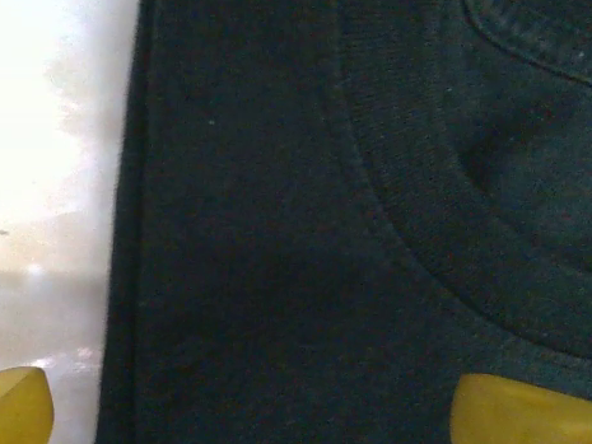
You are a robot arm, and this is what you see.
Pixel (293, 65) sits 0.112 m from the camera.
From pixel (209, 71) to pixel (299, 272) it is 0.051 m.
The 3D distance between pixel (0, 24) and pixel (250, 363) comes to 0.092 m.
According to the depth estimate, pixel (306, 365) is 0.126 m from the camera.
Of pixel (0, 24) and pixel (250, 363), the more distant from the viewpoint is pixel (250, 363).
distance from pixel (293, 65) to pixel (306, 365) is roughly 0.072 m
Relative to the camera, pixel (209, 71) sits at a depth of 0.108 m.
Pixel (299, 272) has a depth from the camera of 0.120 m.
